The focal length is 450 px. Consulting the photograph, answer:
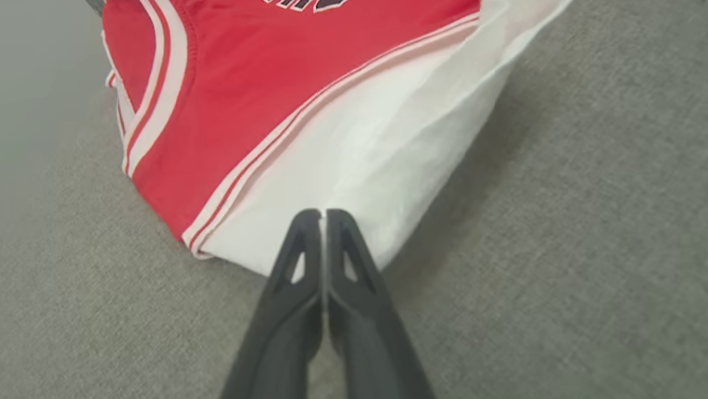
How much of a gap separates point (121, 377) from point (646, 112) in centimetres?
21.2

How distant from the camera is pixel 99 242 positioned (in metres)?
0.216

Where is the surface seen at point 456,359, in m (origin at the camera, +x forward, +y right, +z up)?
(0.137, 0.030, -0.047)

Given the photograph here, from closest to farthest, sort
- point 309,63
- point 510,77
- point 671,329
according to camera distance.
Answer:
1. point 671,329
2. point 510,77
3. point 309,63

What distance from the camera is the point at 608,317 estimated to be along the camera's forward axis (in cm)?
13.2

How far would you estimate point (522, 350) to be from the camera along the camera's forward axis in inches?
5.25

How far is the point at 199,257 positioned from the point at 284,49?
0.360ft

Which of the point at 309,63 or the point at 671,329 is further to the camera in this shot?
the point at 309,63

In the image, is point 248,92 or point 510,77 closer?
point 510,77

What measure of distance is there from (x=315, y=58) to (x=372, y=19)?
34mm

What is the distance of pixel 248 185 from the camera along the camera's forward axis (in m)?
0.170

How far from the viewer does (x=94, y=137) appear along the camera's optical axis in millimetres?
288

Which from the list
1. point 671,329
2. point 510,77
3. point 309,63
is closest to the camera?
point 671,329

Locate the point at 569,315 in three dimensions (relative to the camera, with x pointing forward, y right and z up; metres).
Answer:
(0.135, 0.062, -0.034)

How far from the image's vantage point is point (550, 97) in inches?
6.78

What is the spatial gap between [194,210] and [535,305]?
0.131 meters

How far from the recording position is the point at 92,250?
0.215 m

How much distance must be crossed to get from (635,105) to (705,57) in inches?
1.23

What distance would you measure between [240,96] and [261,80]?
0.013 m

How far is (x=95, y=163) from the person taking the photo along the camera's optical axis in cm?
26.3

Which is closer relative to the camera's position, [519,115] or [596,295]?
[596,295]

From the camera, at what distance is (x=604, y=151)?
15.6cm

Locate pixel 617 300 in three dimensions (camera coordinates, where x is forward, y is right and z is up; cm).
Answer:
(13.3, 7.5, -2.9)
